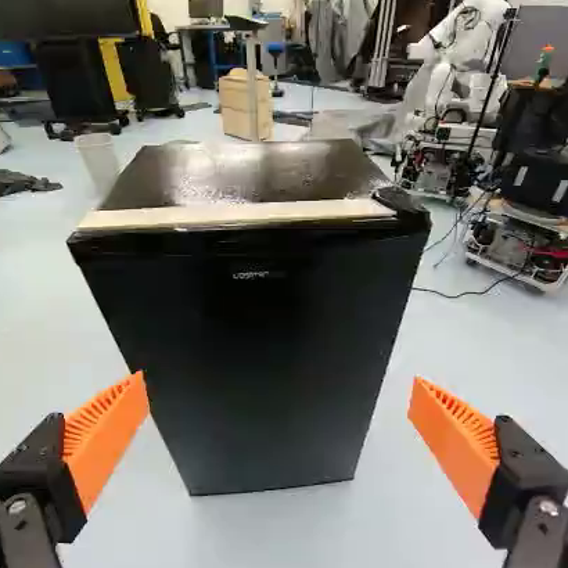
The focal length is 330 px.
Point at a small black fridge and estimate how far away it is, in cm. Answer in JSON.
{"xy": [245, 268], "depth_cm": 45.9}
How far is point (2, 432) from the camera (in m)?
1.099
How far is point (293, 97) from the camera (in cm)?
584.8
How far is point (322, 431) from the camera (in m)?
0.767
